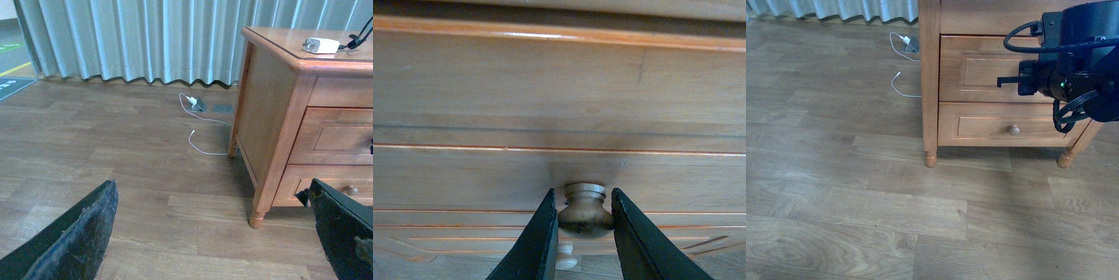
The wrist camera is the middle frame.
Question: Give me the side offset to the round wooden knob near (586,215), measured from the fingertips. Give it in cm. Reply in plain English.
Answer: Laterally, the round wooden knob near (586,215) lies away from the gripper tips by 0.2 centimeters to the right.

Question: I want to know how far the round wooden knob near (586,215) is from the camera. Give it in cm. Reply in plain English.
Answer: The round wooden knob near (586,215) is at a depth of 8.7 centimeters.

